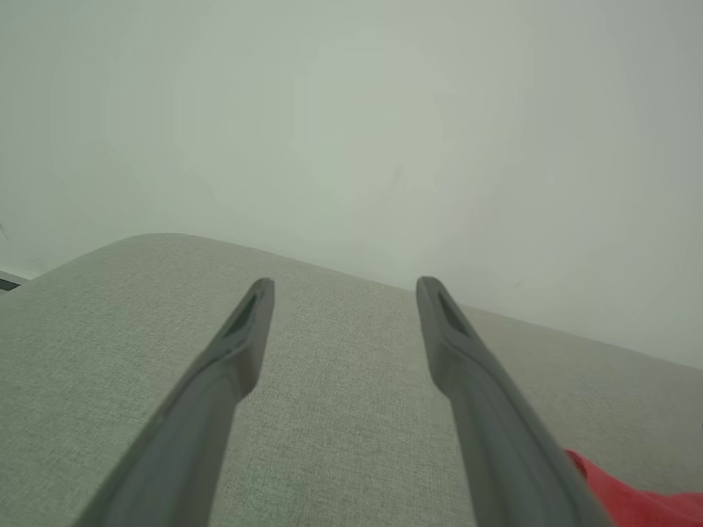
Which is farther away in this picture, the spot at [504, 286] or the spot at [146, 247]? Answer: the spot at [504, 286]
How far is the spot at [271, 182] from where the picture was taken? Answer: about 60.9 cm
Depth estimate for the spot at [42, 66], please. Answer: about 56.8 cm
What's the range from the camera to the spot at [65, 410]? Answer: about 21.1 cm
Say the depth of the spot at [535, 94]. Answer: about 52.3 cm
If I'm looking through this camera, how far away is the spot at [209, 94]? Answer: about 56.5 cm
How far would I have to move to get from the spot at [146, 247] to the spot at [209, 94] in a straight line? Answer: about 28.5 cm
Could you work out the distance between the spot at [504, 286] and the spot at [271, 182]? Answer: about 45.2 cm
